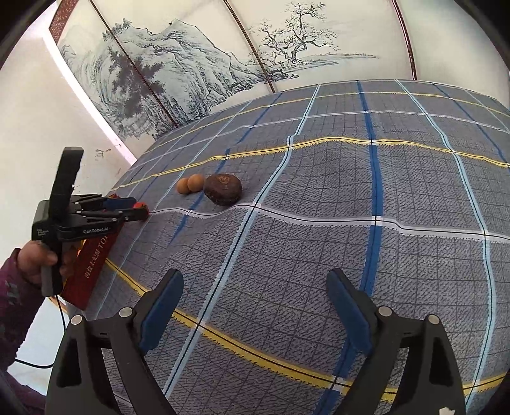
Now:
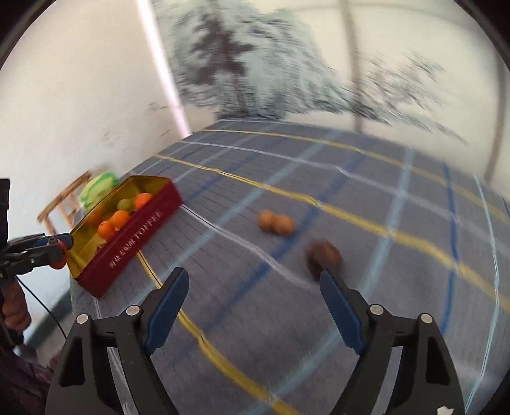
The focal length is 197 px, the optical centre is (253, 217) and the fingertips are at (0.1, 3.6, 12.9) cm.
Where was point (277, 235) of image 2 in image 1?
[194, 193]
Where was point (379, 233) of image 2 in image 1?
[279, 151]
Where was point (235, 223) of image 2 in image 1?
[164, 201]
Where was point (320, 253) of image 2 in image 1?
[213, 181]
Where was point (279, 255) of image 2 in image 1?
[195, 205]
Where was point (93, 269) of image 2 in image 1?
[73, 283]
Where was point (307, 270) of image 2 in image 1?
[214, 204]
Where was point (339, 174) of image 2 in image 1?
[246, 129]
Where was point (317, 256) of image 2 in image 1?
[211, 184]
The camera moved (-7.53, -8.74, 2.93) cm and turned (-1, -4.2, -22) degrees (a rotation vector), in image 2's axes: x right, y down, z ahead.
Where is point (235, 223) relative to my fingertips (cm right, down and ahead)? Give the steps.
In image 1: (164, 201)
Lens distortion: too large to triangulate
Depth by eye ≈ 27.5 cm
Right of the camera = (x - centre x) × depth / focal length = (235 - 253) × 27.5 / 197 = -2.5 cm
Down from the camera = (y - centre y) × depth / focal length = (223 - 217) × 27.5 / 197 = 0.8 cm
From the fingertips = (right, down, depth) - fingertips = (-2.5, 0.8, 27.5) - (0.1, 3.6, 12.9) = (-2.6, -2.8, 14.6) cm
Would closing now pinch that exact spot? no
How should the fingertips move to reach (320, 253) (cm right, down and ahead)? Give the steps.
In image 1: (213, 181)
Lens distortion: small
Without the rotation = (213, 181) rotated by (1, 4.2, 22) degrees = (244, 168)
Disparity in y = 168 - 253 = -85 px
Pixels from centre = 168 - 217 = -49 px
Depth = (focal length × move down - pixels from centre × move ahead) / disparity = (197 × (-8.74) - (-49) × 2.93) / (-85) = (-1721.78 - (-143.57)) / (-85) = -1578.21 / (-85) = 18.6 cm
Right of the camera ≈ 6.7 cm
Down from the camera ≈ 3.6 cm
From the fingertips = (right, down, depth) - fingertips = (6.7, 3.6, 18.6) - (0.1, 3.6, 12.9) = (6.6, 0.0, 5.7) cm
Would closing now pinch that exact spot? no
